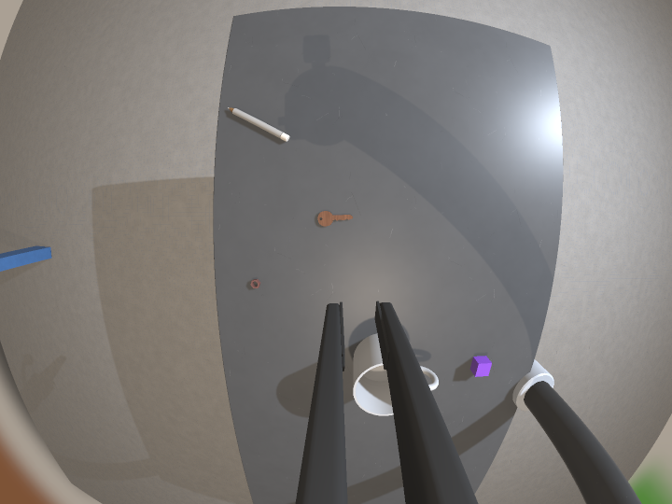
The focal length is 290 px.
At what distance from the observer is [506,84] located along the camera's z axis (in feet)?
1.16

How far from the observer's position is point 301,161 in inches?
15.54

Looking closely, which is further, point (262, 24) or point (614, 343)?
point (614, 343)

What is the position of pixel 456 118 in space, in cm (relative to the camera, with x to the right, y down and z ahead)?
(17.8, -19.7, 37.0)

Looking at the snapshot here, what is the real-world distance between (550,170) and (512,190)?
0.09 metres

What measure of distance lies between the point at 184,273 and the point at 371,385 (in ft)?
4.44

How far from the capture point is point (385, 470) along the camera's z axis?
48.2cm

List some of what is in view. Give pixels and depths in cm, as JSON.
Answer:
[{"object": "mug", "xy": [375, 379], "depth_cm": 43.9}, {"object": "key", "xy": [329, 217], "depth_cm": 40.2}, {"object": "cube", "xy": [481, 366], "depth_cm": 40.4}, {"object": "pen", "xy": [259, 124], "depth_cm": 37.9}, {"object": "nut", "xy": [253, 286], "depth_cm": 42.3}]

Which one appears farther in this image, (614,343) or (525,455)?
(525,455)

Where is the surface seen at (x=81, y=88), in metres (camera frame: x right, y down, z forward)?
(-1.849, -1.191, 1.286)

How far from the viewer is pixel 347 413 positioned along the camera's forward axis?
45.9cm

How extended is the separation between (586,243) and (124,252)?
2791mm

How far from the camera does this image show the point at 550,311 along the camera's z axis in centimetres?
135.7

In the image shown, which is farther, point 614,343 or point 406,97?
point 614,343

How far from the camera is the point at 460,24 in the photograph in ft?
1.12

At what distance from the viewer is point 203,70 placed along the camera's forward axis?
4.110 ft

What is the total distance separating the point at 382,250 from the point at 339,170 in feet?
0.42

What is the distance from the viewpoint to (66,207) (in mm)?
1434
